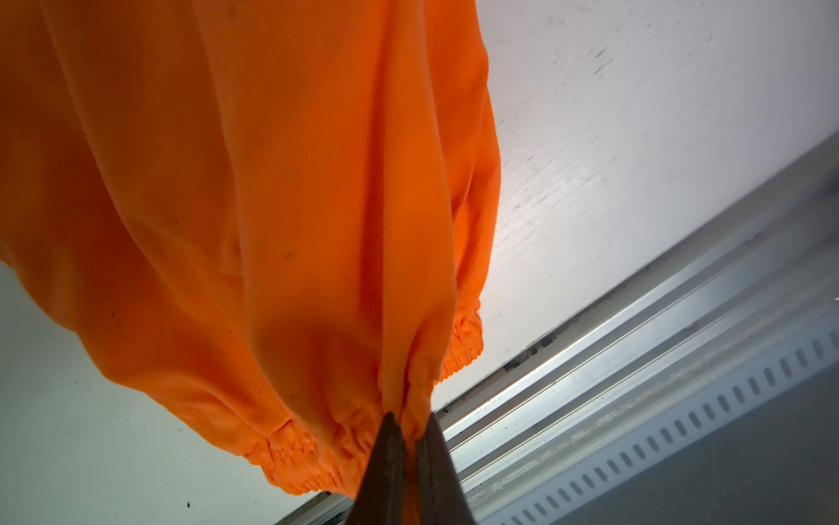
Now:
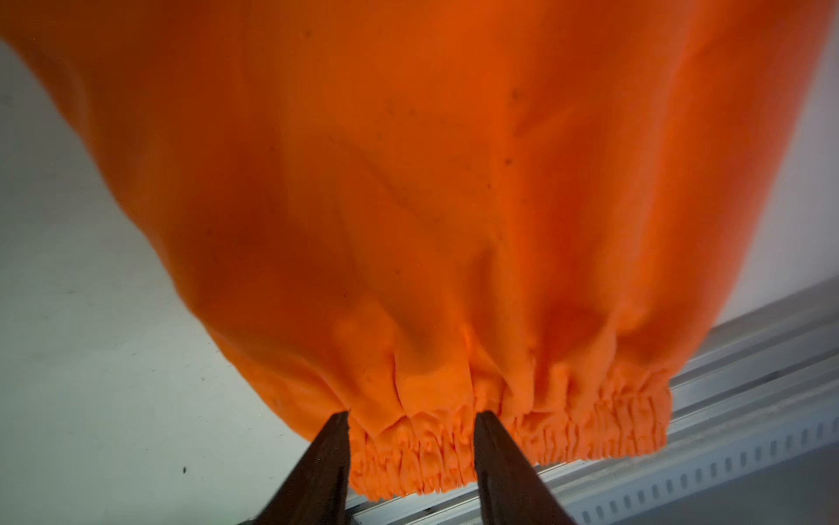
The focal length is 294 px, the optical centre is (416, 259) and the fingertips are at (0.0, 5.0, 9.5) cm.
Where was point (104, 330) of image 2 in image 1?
[104, 405]
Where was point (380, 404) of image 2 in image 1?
[270, 410]
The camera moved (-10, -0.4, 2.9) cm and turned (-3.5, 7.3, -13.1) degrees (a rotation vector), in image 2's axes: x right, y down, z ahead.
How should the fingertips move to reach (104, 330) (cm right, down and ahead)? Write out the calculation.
Match in image 1: (104, 405)
Lens distortion: small
Without the rotation = (104, 405) rotated by (3.5, -7.3, 13.1) degrees = (-8, 317)
Disparity in x = -8 - 104 = -112 px
Pixels from centre = -8 - 416 = -424 px
Depth = (focal length · move right - pixels from centre · move ahead) / disparity = (294 · (-10) - (-424) · 2.9) / (-112) = (-2940 - (-1229.6)) / (-112) = -1710.4 / (-112) = 15.3 cm
Right of the camera ≈ -16.3 cm
Down from the camera ≈ 3.5 cm
Offset = (right, down, depth) - fingertips = (-16.3, 3.5, 15.3) - (0.0, 5.0, 9.5) = (-16.3, -1.5, 5.8) cm
Between the fingers? no
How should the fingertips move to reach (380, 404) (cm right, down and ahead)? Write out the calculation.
Match in image 1: (270, 410)
Lens distortion: small
Without the rotation = (270, 410) rotated by (3.5, -7.3, 13.1) degrees = (194, 356)
Disparity in x = 194 - 380 = -186 px
Pixels from centre = 194 - 416 = -222 px
Depth = (focal length · move right - pixels from centre · move ahead) / disparity = (294 · (-10) - (-222) · 2.9) / (-186) = (-2940 - (-643.8)) / (-186) = -2296.2 / (-186) = 12.3 cm
Right of the camera ≈ -1.5 cm
Down from the camera ≈ 5.7 cm
Offset = (right, down, depth) - fingertips = (-1.5, 5.7, 12.3) - (0.0, 5.0, 9.5) = (-1.5, 0.7, 2.8) cm
Between the fingers? no
